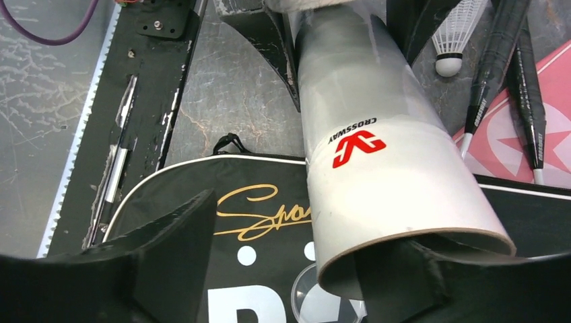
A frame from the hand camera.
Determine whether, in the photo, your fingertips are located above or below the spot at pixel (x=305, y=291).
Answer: The fingertips appear above the spot at pixel (x=305, y=291) in the photo.
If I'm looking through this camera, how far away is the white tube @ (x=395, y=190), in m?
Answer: That's 0.090 metres.
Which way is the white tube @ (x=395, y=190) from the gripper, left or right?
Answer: From what I can see, right.
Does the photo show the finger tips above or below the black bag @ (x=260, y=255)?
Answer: In the photo, the finger tips are above the black bag @ (x=260, y=255).
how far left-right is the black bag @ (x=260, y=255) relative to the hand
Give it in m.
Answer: About 0.021 metres left.
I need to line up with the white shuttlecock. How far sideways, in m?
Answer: 0.185 metres right to line up with the white shuttlecock.
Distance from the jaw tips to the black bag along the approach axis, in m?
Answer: Close to 0.029 metres.
